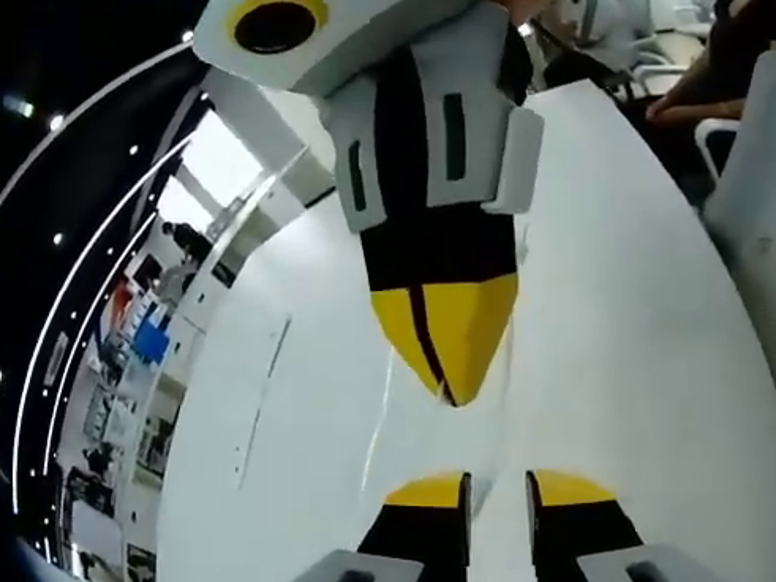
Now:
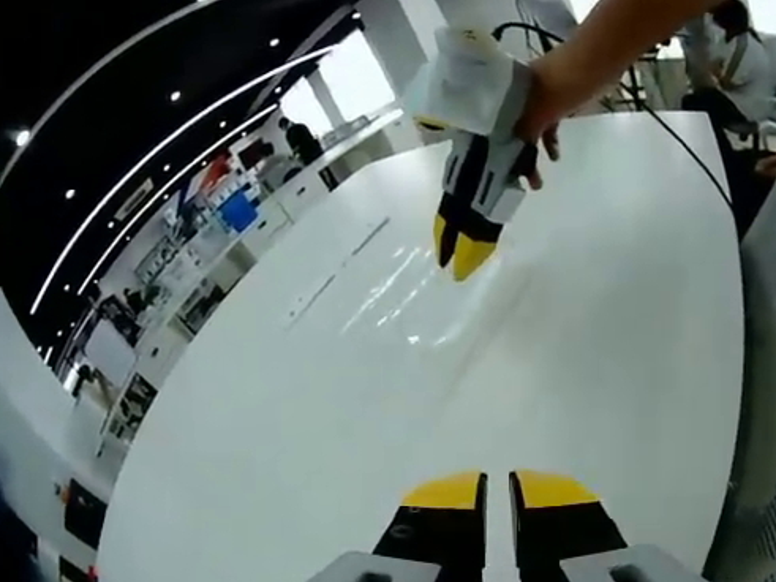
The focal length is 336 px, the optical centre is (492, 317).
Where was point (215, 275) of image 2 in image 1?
[156, 411]
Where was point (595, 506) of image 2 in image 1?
on the gripper
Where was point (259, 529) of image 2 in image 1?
out of view
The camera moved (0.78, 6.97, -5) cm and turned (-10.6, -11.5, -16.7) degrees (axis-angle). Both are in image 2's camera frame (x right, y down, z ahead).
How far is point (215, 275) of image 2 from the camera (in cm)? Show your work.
Match in image 1: (156, 411)
Lens distortion: too large to triangulate
Depth by eye ≈ 284.4 cm
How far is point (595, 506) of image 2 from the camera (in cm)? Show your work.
Match in image 1: it moves with the camera, so can't triangulate
Depth by eye ≈ 7.8 cm
